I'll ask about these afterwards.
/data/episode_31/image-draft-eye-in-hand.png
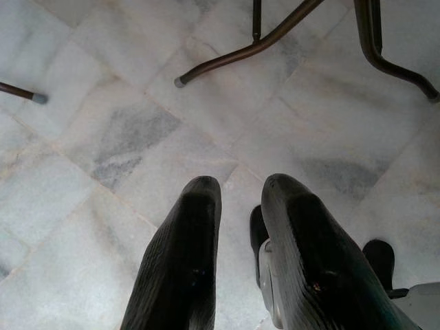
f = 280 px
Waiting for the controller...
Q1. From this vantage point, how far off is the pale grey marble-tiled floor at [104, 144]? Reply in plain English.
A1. In this image, the depth of the pale grey marble-tiled floor at [104, 144] is roughly 727 millimeters.

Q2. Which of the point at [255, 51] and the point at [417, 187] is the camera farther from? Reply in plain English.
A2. Of the point at [255, 51] and the point at [417, 187], the camera is farther from the point at [417, 187].

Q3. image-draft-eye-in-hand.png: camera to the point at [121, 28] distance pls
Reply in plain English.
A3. The distance from the camera to the point at [121, 28] is 812 millimeters.

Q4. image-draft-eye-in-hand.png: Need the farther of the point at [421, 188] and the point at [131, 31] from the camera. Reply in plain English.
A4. Given the point at [421, 188] and the point at [131, 31], the farther one from the lens is the point at [131, 31].

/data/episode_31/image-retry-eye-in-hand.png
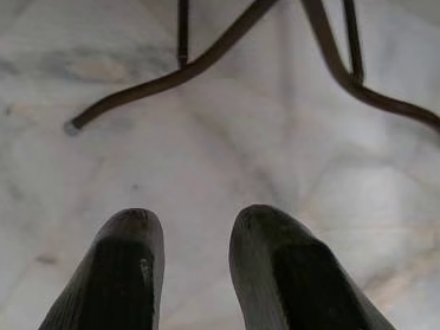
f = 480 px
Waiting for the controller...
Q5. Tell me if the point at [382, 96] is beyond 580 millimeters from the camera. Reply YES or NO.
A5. YES

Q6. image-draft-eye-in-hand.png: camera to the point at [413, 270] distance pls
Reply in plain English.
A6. Along the camera's viewing axis, the point at [413, 270] is 619 millimeters out.

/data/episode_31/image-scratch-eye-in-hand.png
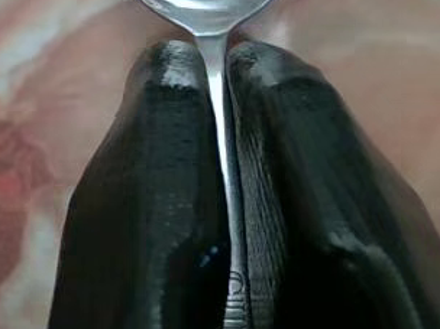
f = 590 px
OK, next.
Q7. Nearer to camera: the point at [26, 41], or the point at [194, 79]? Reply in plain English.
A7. Between the point at [194, 79] and the point at [26, 41], the nearer to the camera turns out to be the point at [194, 79].

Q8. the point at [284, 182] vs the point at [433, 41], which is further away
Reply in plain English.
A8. Between the point at [284, 182] and the point at [433, 41], the greater distance from the camera belongs to the point at [433, 41].

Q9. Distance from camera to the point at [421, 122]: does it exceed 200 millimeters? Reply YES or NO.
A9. NO

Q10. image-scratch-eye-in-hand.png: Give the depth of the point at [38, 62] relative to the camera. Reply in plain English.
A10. The camera is separated from the point at [38, 62] by 131 millimeters.

